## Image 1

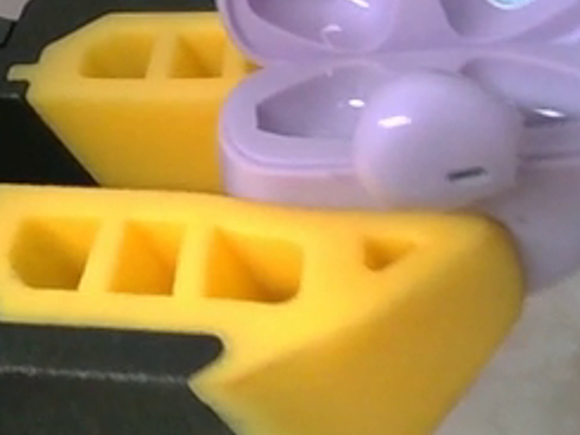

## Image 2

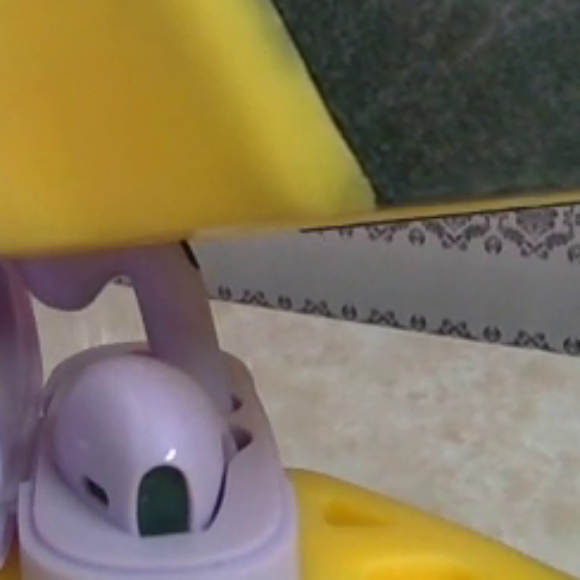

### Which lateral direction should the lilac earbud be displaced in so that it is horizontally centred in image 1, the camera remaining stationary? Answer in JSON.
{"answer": "left"}

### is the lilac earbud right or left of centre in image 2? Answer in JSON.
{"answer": "left"}

